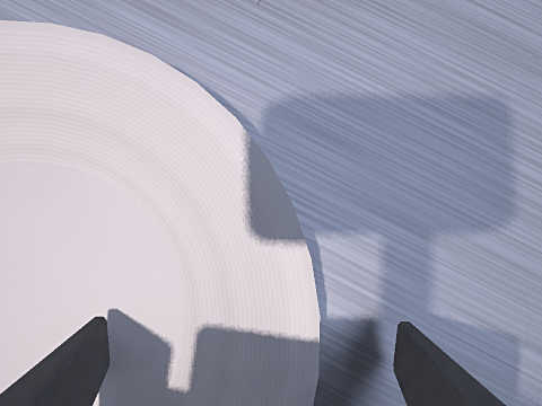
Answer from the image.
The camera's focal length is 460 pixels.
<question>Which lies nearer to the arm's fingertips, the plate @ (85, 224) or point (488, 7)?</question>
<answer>The plate.</answer>
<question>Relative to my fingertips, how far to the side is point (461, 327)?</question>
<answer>66 mm to the right.</answer>
